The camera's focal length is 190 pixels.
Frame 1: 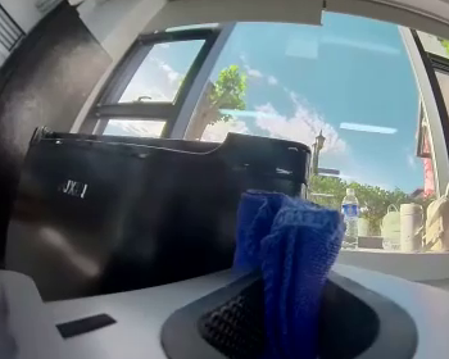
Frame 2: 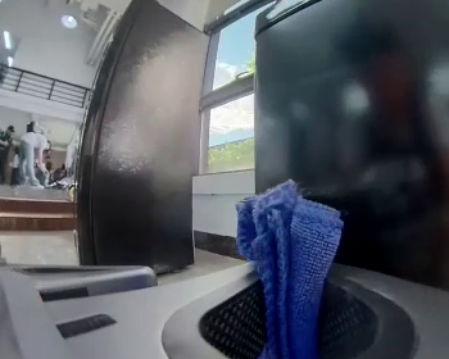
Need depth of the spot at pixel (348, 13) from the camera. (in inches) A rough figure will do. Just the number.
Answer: 4
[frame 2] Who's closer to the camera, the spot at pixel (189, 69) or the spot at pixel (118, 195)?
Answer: spot at pixel (118, 195)
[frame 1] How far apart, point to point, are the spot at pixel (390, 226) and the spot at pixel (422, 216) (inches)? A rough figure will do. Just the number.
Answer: 21
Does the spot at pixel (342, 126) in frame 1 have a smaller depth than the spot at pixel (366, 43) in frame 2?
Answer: No
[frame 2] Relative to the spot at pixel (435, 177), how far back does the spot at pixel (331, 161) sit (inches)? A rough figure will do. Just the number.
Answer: 2
